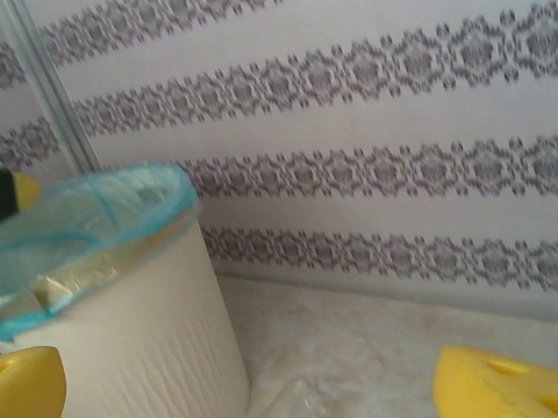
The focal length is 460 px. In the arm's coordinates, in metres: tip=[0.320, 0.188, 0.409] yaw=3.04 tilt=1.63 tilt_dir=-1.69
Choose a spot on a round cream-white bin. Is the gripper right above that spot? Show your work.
Round cream-white bin: at (157, 397)
Spot straight below the gripper: below the picture
Error right in the picture ≈ -0.173 m
Error up in the picture ≈ 0.274 m
Picture right, in the arm's axes = (cos(yaw), sin(yaw)) = (cos(3.04), sin(3.04)) = (-0.995, 0.101)
Picture up, in the arm's axes = (-sin(yaw), cos(yaw)) = (-0.101, -0.995)
Move = error right × picture right + error up × picture up = -0.173 × (-0.995, 0.101) + 0.274 × (-0.101, -0.995) = (0.144, -0.290) m
Goal = tip + move = (0.320, 0.188) + (0.144, -0.290) = (0.464, -0.102) m
Length of the move = √(0.144² + (-0.290)²) = 0.324 m
Lined up (within 0.02 m)? 0.324 ≥ 0.02, so no
